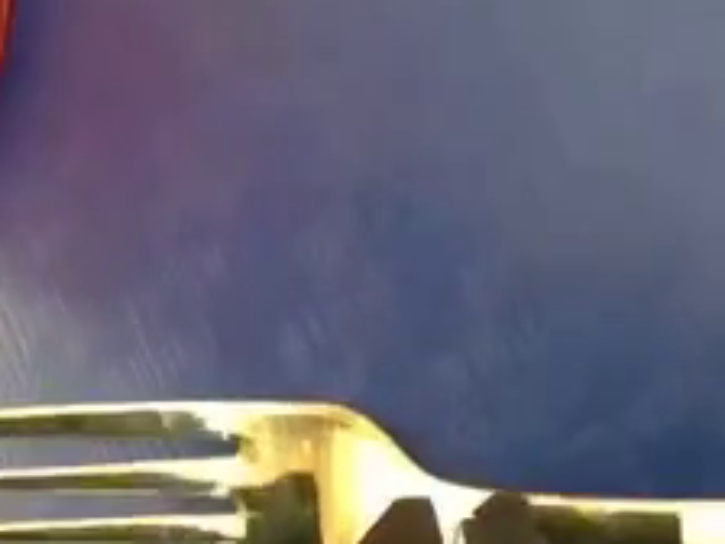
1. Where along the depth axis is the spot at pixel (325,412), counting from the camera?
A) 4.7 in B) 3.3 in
A
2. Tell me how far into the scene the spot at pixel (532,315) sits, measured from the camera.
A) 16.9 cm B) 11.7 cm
B
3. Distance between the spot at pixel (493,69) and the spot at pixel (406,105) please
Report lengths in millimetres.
11 mm
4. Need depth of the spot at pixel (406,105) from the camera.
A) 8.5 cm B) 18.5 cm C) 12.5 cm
C
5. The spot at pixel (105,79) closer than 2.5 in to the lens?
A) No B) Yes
A
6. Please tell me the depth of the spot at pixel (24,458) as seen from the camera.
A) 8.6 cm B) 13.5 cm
B
